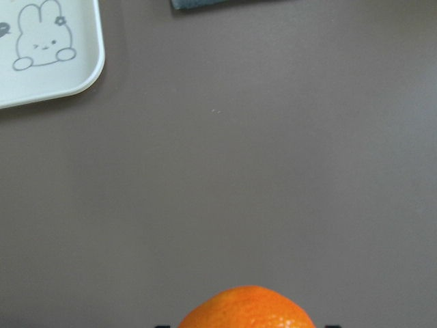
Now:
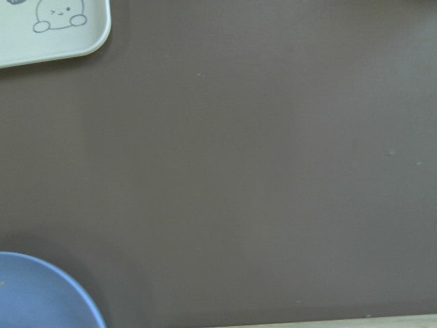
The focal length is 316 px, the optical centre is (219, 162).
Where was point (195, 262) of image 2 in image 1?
out of view
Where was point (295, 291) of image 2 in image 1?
out of view
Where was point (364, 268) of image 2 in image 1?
out of view
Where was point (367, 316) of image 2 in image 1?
out of view
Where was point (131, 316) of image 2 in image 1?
out of view
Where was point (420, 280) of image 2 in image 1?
out of view
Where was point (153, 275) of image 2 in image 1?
out of view
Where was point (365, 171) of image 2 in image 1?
out of view
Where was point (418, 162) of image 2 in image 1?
out of view
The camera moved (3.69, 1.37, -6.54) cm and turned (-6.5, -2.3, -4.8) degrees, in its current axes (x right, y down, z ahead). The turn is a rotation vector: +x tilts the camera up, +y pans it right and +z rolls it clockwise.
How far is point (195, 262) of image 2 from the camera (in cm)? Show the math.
Match in image 1: out of view, so can't triangulate
Depth by eye: about 32.3 cm
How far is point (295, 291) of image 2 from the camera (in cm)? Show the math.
Match in image 1: out of view, so can't triangulate
Depth by eye: about 31.3 cm
